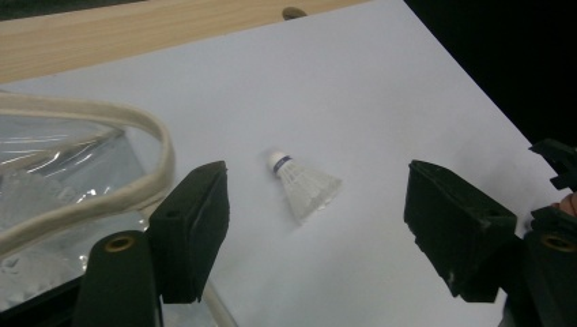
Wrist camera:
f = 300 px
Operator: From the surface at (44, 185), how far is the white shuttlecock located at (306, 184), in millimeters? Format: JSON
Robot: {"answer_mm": 236}
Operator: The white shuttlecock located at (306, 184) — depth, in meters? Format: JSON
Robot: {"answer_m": 0.293}
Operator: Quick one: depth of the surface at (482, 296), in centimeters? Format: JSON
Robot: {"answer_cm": 7.1}
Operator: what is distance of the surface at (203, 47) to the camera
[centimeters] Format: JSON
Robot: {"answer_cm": 37.8}
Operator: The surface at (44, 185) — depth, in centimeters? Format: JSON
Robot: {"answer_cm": 25.8}
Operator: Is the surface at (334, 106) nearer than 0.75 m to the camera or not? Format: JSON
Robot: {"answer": true}
